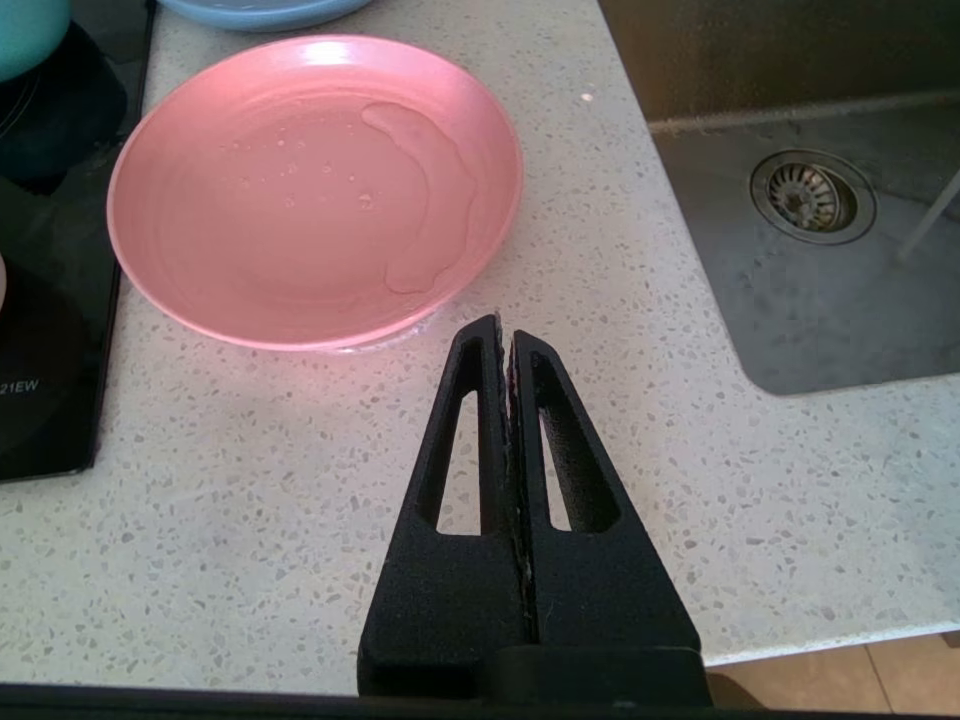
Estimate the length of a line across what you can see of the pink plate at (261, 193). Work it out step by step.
True size ≈ 20.2 cm
Edges: (109, 193), (520, 193)
Apparent size = 520 - 109 = 411 px
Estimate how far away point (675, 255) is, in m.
0.324
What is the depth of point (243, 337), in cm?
28.4
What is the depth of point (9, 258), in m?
0.335
